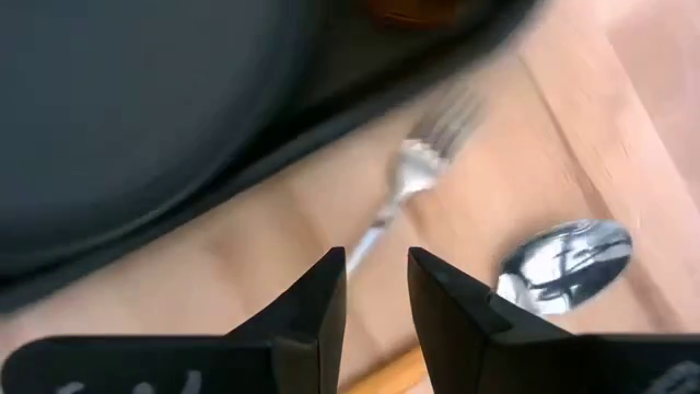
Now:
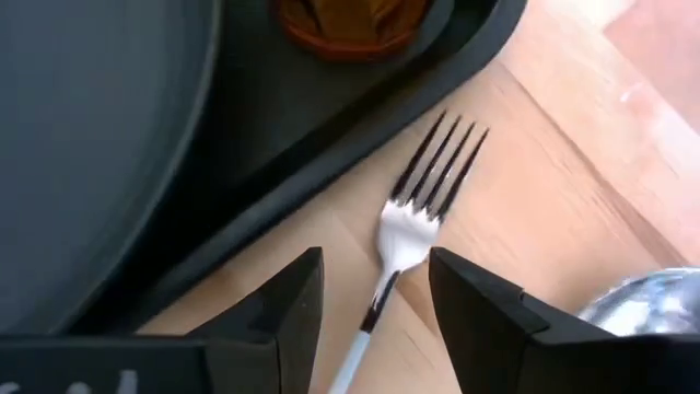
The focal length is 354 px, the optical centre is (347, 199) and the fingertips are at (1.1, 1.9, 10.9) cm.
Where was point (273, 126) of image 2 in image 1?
[332, 70]
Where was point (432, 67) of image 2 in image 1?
[456, 47]
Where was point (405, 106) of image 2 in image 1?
[429, 75]
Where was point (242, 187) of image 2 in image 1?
[296, 117]
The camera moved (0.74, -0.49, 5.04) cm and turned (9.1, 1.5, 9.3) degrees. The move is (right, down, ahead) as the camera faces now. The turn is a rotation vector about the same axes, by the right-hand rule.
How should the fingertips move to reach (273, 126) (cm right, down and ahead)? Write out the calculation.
In image 1: (332, 70)
Lens distortion: small
With the camera's turn undone = (332, 70) rotated by (-9.1, -1.5, -9.3) degrees = (308, 135)
Disparity in x = 308 - 273 = 35 px
Pixels from centre = 308 - 347 = -39 px
Depth = (focal length × move right - pixels from centre × move ahead) / disparity = (354 × 0.74 - (-39) × 5.04) / 35 = (261.96 - (-196.56)) / 35 = 458.52 / 35 = 13.1 cm
Right of the camera = (x - centre x) × depth / focal length = (273 - 347) × 13.1 / 354 = -2.7 cm
Down from the camera = (y - centre y) × depth / focal length = (126 - 199) × 13.1 / 354 = -2.7 cm
Offset = (right, down, depth) - fingertips = (-2.7, -2.7, 13.1) - (1.1, 1.9, 10.9) = (-3.8, -4.6, 2.2) cm
Would closing now pinch that exact spot? no
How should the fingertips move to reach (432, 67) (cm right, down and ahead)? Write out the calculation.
In image 1: (456, 47)
Lens distortion: small
With the camera's turn undone = (456, 47) rotated by (-9.1, -1.5, -9.3) degrees = (420, 97)
Disparity in y = 97 - 67 = 30 px
Pixels from centre = 97 - 199 = -102 px
Depth = (focal length × move down - pixels from centre × move ahead) / disparity = (354 × (-0.49) - (-102) × 5.04) / 30 = (-173.46 - (-514.08)) / 30 = 340.62 / 30 = 11.4 cm
Right of the camera = (x - centre x) × depth / focal length = (432 - 347) × 11.4 / 354 = 2.7 cm
Down from the camera = (y - centre y) × depth / focal length = (67 - 199) × 11.4 / 354 = -4.3 cm
Offset = (right, down, depth) - fingertips = (2.7, -4.3, 11.4) - (1.1, 1.9, 10.9) = (1.6, -6.2, 0.5) cm
Would closing now pinch that exact spot? no
